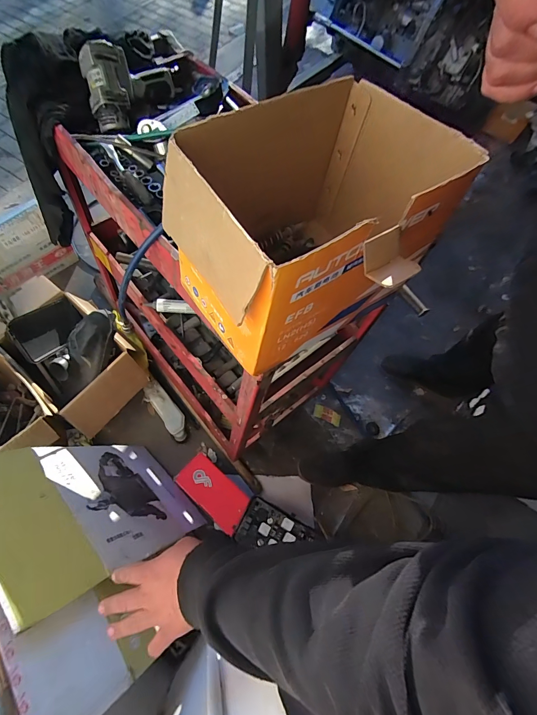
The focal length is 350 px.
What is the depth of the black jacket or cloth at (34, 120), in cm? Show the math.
Endpoints: (17, 37), (69, 246)
True size ~ 46.5 cm
Size in the image = sqrt((69 - 17)**2 + (246 - 37)**2) = 215 px
Distance from the camera = focal length * true size / size in the image = 350 * 46.5 / 215 = 75.7 cm
